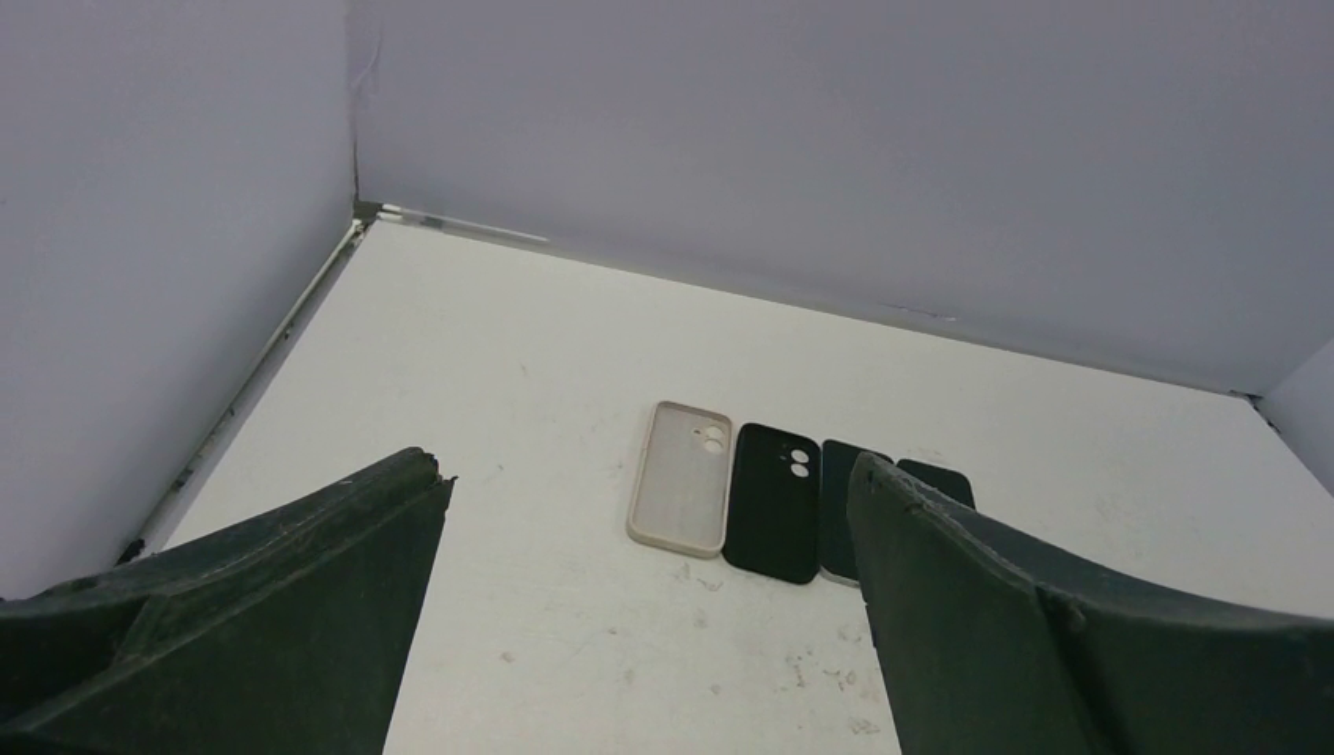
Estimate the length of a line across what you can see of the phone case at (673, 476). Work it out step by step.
True span ~ 7.3 cm
Opposite edges: (641, 470), (726, 488)
Span in pixels = sqrt((726 - 641)**2 + (488 - 470)**2) = 87 px
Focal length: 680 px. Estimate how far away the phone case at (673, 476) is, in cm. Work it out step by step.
Depth = focal length * true span / span in pixels = 680 * 7.3 / 87 = 57.1 cm
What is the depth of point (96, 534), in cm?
43.0
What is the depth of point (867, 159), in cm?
71.8
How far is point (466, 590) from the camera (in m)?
0.457
